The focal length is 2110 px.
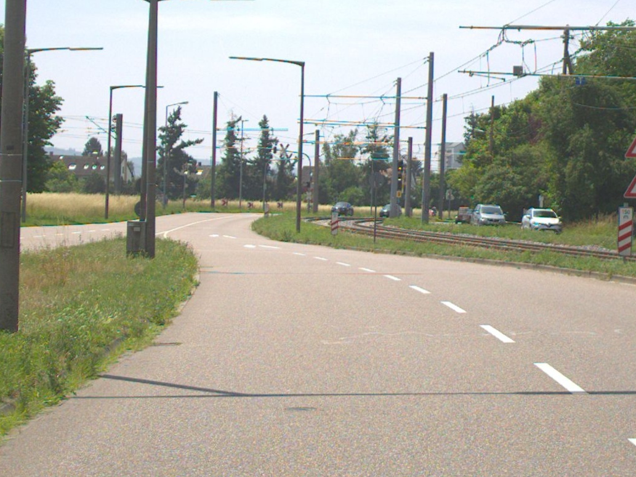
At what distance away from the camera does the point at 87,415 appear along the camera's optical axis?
1437 centimetres

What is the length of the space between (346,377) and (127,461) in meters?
5.61

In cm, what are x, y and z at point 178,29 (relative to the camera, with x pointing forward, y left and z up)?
(4776, 317, 469)

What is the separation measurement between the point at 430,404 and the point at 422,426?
1496mm

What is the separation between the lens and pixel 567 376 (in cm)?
1714

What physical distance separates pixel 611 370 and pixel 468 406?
3.36 m

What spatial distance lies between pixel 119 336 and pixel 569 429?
26.1 ft

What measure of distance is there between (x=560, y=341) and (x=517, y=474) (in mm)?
10104

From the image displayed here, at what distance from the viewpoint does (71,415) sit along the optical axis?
14.4m

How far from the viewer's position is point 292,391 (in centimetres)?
1603

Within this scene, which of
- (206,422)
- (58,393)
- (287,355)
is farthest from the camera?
(287,355)

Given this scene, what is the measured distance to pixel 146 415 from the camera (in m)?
14.4

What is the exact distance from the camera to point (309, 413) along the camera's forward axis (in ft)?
47.1

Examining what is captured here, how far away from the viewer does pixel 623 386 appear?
53.7 ft

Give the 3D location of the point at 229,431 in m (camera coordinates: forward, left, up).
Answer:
(13.39, 0.56, -1.22)

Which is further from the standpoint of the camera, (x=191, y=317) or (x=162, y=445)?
(x=191, y=317)

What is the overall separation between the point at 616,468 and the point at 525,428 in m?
2.05

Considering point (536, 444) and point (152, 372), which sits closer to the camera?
point (536, 444)

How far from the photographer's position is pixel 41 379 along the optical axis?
15364 mm

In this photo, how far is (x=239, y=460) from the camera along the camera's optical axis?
1187cm

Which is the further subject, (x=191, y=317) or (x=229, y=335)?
(x=191, y=317)

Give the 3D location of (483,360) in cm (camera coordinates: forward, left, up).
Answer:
(1881, -147, -109)

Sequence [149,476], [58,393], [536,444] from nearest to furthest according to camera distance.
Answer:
[149,476] → [536,444] → [58,393]
